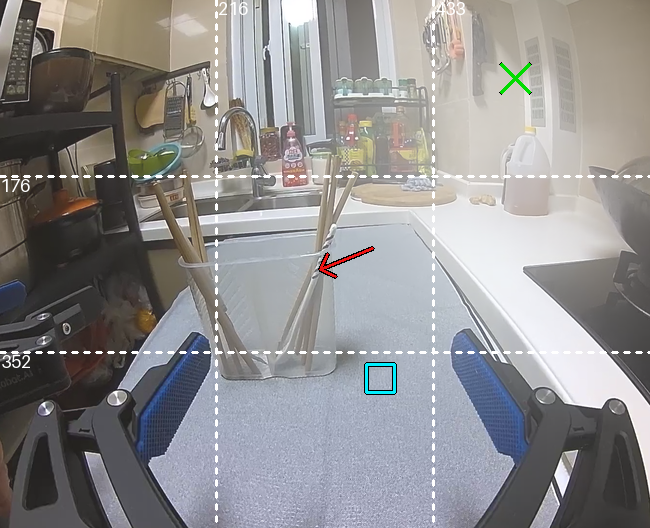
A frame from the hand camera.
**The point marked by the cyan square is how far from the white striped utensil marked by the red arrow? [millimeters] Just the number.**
141

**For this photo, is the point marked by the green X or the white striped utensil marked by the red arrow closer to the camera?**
white striped utensil marked by the red arrow

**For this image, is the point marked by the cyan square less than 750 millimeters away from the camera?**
Yes.

